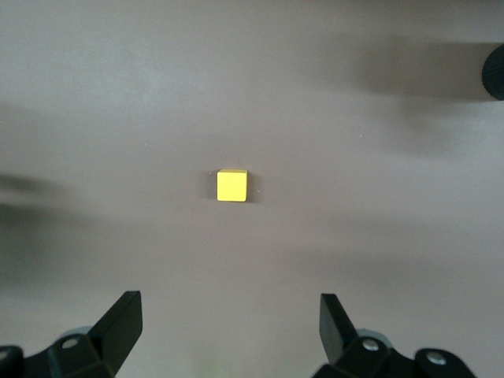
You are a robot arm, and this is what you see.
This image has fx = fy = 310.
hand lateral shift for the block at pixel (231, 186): 24 millimeters left
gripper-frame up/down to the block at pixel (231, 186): 24 millimeters up
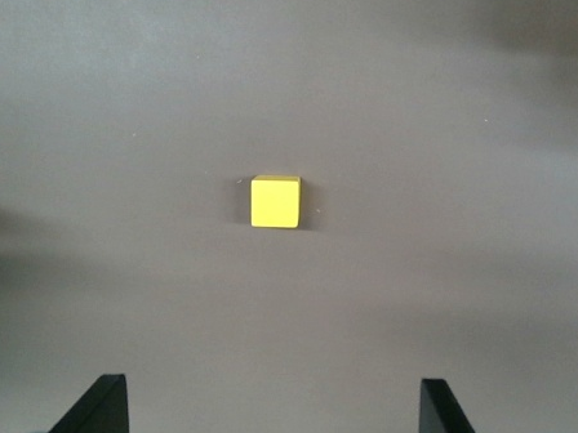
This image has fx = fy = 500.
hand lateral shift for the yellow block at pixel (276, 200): 22 millimeters left
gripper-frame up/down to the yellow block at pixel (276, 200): 27 millimeters up
